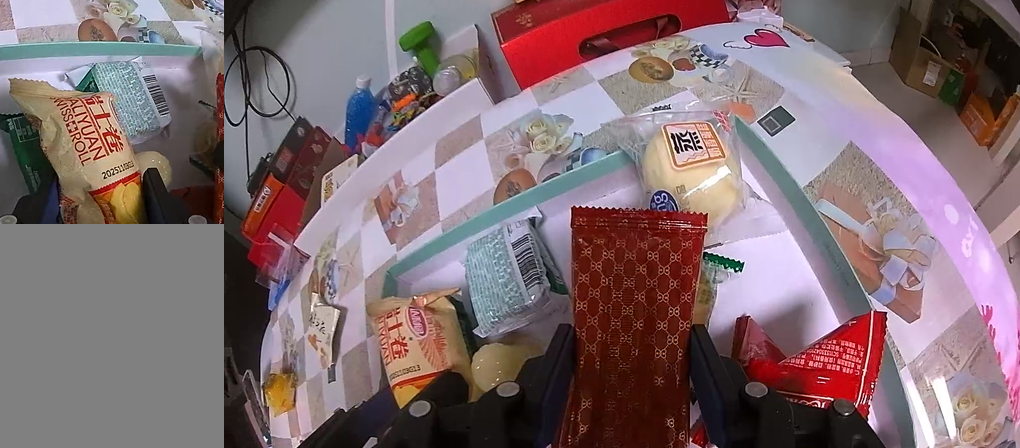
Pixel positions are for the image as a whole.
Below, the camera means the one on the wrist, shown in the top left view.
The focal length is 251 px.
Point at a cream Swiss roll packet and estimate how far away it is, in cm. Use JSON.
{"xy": [88, 157], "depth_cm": 9.9}
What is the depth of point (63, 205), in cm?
10.0
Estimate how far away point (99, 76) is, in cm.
17.3
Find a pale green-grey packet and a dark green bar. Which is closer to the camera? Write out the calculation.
Pale green-grey packet: pixel (129, 96), depth ~ 17.3 cm
Dark green bar: pixel (19, 141), depth ~ 13.6 cm
Compare the depths: 13.6 < 17.3
Closer: dark green bar
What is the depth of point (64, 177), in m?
0.100
